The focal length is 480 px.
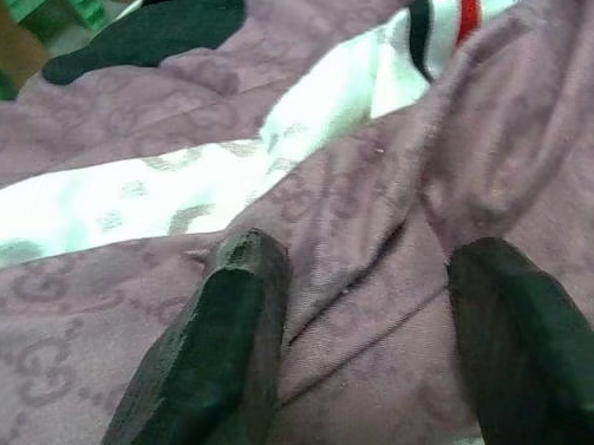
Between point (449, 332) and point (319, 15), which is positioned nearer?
point (449, 332)

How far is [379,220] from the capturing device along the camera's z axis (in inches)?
3.83

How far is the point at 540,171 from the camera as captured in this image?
0.318 ft

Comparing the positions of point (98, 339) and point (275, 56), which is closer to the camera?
point (98, 339)

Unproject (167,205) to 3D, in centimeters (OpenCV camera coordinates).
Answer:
(-3.2, -0.4, 12.3)

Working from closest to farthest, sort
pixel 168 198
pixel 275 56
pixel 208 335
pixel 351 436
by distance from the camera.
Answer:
pixel 208 335, pixel 351 436, pixel 168 198, pixel 275 56

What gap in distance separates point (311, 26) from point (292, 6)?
1.6 centimetres

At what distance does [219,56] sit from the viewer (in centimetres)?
17.0

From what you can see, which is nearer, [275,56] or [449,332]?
[449,332]

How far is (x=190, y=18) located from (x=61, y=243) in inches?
4.35

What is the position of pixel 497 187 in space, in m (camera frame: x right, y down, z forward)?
(0.042, -0.008, 0.099)

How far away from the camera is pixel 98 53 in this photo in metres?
0.185

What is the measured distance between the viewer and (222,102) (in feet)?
0.498

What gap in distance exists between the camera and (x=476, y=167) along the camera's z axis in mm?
100

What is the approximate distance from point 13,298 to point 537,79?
0.124 m

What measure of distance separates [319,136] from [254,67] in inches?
1.98

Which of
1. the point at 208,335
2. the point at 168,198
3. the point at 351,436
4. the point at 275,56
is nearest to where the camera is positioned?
the point at 208,335

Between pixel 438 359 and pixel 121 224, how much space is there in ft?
0.261

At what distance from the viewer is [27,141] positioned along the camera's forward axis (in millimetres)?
163

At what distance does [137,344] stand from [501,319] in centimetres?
7.1

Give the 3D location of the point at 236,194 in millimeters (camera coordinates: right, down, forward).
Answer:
(-16, -7, 128)

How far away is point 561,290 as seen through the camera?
0.071 metres

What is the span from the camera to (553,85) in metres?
0.103
